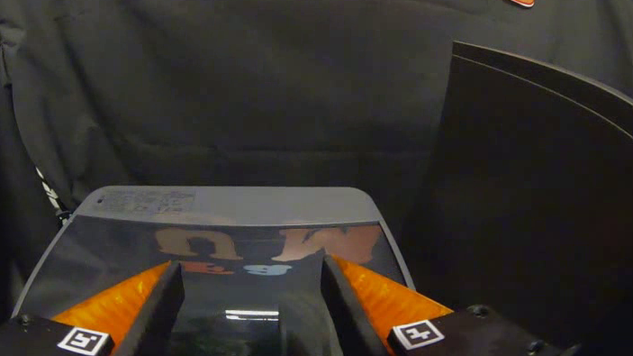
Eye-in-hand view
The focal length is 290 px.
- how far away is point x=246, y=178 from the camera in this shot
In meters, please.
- 0.68 meters
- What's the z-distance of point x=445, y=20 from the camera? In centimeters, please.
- 50 centimeters
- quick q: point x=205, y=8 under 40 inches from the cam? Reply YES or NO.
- YES
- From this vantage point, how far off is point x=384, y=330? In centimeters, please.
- 9 centimeters
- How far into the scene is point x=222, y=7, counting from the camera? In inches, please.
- 17 inches
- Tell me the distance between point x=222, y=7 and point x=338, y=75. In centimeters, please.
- 28 centimeters
